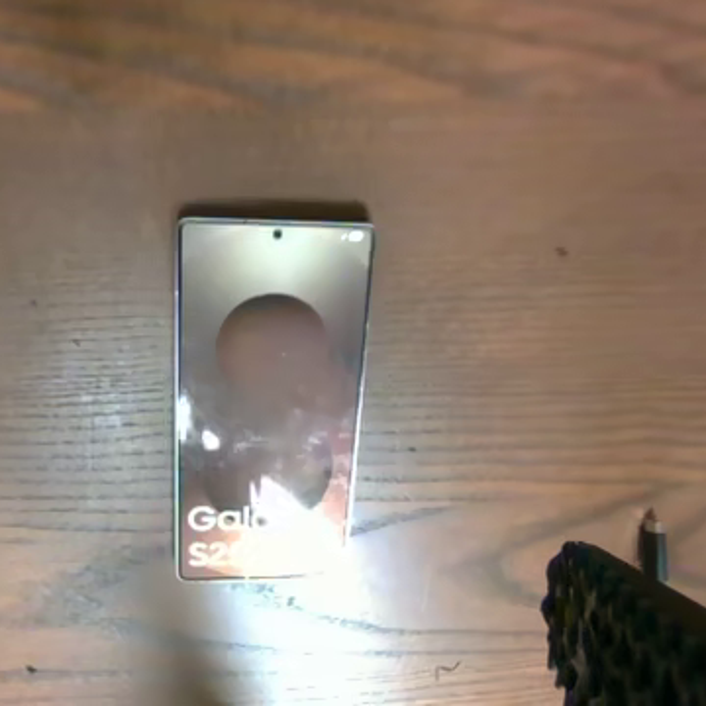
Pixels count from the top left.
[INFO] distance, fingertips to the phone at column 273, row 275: 16 cm
